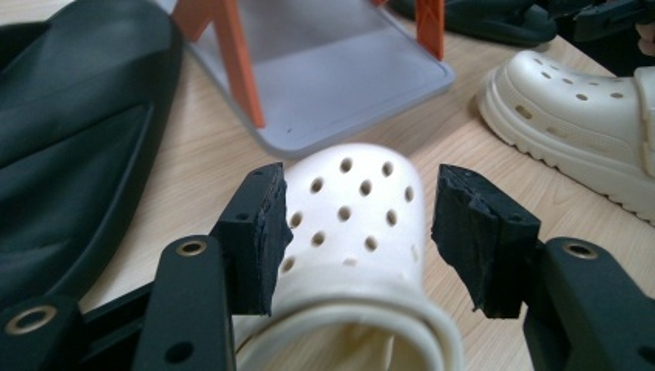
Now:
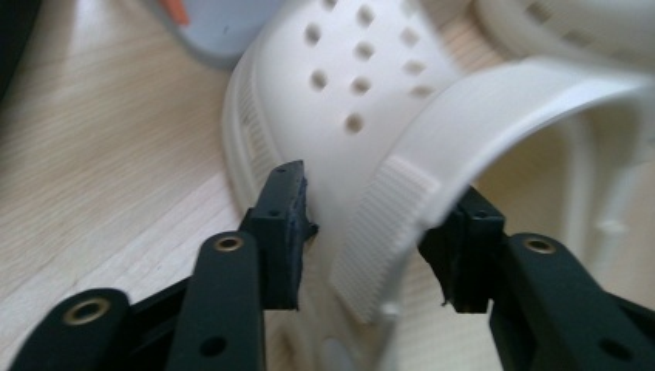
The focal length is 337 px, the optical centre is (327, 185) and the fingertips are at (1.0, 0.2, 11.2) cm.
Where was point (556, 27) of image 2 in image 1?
[539, 123]
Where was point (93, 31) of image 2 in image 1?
[198, 125]
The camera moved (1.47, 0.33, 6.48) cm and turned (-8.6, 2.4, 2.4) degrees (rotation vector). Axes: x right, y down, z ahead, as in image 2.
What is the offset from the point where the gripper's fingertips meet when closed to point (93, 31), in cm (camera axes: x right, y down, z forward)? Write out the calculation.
In image 1: (198, 125)
Lens distortion: small
Corrected for the turn = (198, 125) rotated by (8.6, -2.4, -2.4) degrees = (173, 76)
Shift in x = 173 − 93 = 80 px
Pixels from centre = 173 − 327 = -154 px
Depth = (focal length × move right − pixels from centre × move ahead) ÷ shift = (337 × 1.47 − (-154) × 6.48) ÷ 80 = (495.39 − (-997.92)) ÷ 80 = 1493.31 ÷ 80 = 18.7 cm
Right of the camera ≈ -13.2 cm
Down from the camera ≈ -8.6 cm
From the fingertips = (right, down, depth) − fingertips = (-13.2, -8.6, 18.7) − (1.0, 0.2, 11.2) = (-14.2, -8.8, 7.5) cm
If I closed now, would that point be between the fingertips? no
